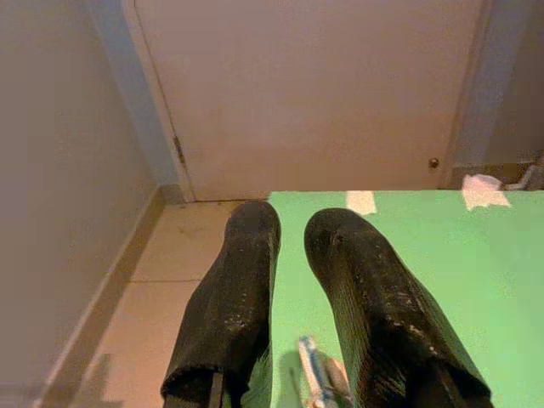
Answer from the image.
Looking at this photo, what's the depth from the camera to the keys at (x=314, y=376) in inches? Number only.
9.3
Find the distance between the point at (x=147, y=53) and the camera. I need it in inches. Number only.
37.2
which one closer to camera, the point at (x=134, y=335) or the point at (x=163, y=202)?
point at (x=134, y=335)
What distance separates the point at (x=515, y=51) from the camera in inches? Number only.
34.8
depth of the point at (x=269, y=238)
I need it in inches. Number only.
2.9
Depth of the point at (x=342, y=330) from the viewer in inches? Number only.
3.1
